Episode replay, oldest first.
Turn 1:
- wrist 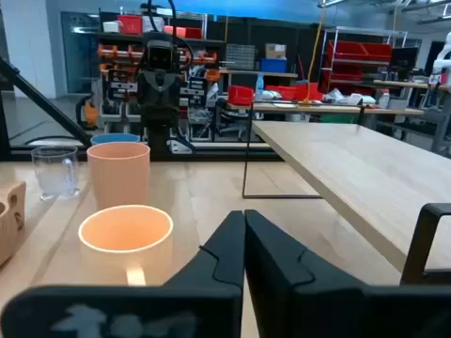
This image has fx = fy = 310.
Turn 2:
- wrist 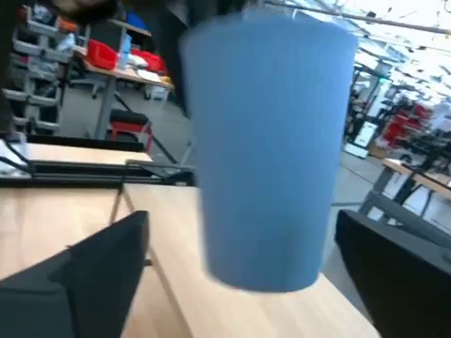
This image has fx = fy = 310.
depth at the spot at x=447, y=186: 222.0 cm
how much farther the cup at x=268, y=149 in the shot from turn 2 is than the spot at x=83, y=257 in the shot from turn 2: 5.5 cm
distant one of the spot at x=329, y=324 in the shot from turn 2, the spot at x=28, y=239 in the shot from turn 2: the spot at x=28, y=239 in the shot from turn 2
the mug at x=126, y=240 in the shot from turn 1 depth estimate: 31.7 cm
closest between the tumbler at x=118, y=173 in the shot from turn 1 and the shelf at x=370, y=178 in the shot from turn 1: the shelf
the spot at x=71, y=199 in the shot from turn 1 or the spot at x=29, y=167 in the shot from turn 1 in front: the spot at x=71, y=199 in the shot from turn 1
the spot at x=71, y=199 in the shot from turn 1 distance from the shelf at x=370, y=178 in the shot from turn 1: 46.8 cm
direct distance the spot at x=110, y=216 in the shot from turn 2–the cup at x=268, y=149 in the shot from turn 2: 48.8 cm
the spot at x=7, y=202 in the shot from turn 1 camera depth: 36.1 cm
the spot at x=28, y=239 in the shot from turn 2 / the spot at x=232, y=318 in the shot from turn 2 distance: 34.5 cm
